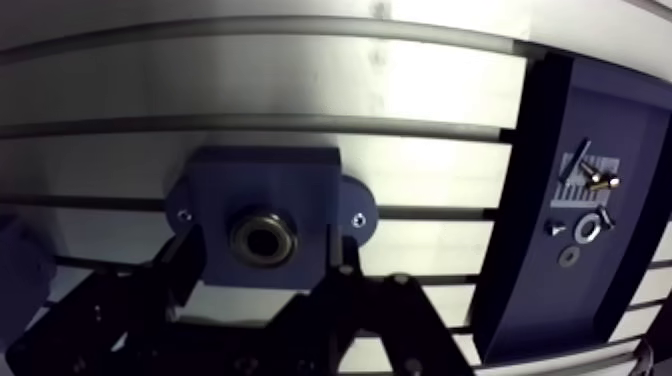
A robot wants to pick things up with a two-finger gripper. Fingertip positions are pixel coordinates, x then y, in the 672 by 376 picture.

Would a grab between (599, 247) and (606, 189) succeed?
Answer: No

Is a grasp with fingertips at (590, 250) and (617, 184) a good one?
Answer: No

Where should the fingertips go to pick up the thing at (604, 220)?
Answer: [[575, 239], [629, 198]]

